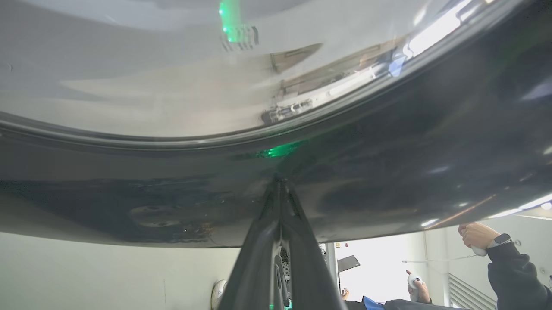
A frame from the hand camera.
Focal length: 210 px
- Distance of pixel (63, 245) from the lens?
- about 42.4 centimeters
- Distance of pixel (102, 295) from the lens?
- about 47.8 centimeters
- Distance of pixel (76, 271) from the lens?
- about 44.0 centimeters
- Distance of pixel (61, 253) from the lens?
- about 41.6 centimeters
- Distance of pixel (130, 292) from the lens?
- about 55.5 centimeters
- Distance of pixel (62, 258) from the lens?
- about 41.5 centimeters
